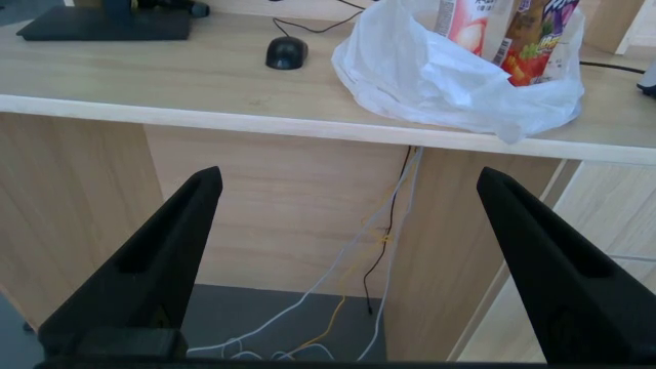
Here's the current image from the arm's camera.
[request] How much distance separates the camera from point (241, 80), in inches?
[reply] Approximately 16.9 inches
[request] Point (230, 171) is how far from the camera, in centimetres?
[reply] Approximately 98.3 centimetres
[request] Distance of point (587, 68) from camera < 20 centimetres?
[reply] No
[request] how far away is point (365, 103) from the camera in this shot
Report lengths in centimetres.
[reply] Approximately 37.3 centimetres
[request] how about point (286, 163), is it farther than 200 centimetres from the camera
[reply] No
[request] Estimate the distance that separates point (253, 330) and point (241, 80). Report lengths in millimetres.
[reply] Approximately 1022 millimetres
